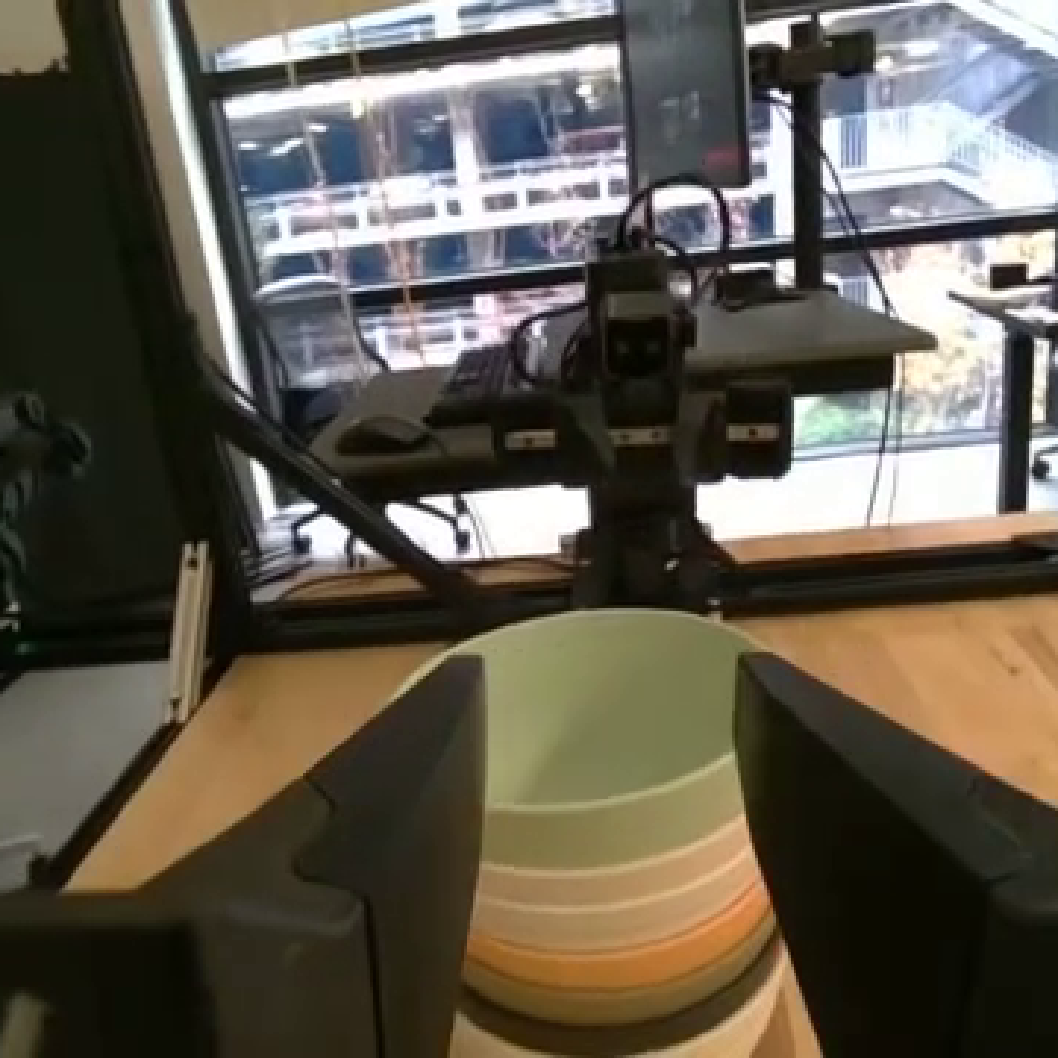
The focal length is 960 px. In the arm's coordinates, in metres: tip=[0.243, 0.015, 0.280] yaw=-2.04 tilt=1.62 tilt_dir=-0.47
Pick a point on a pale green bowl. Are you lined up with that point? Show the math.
Pale green bowl: pixel (568, 656)
Going straight down, the gripper lands: below the picture
Offset right in the picture ≈ -0.007 m
Offset up in the picture ≈ 0.287 m
Picture right, in the arm's axes = (cos(yaw), sin(yaw)) = (cos(-2.04), sin(-2.04)) = (-0.452, -0.892)
Picture up, in the arm's axes = (-sin(yaw), cos(yaw)) = (0.892, -0.452)
Move = offset right × picture right + offset up × picture up = -0.007 × (-0.452, -0.892) + 0.287 × (0.892, -0.452) = (0.259, -0.123) m
Target = tip + move = (0.243, 0.015) + (0.259, -0.123) = (0.502, -0.108) m
Length of the move = √(0.259² + (-0.123)²) = 0.287 m
Lined up (within 0.02 m)? 0.287 ≥ 0.02, so no
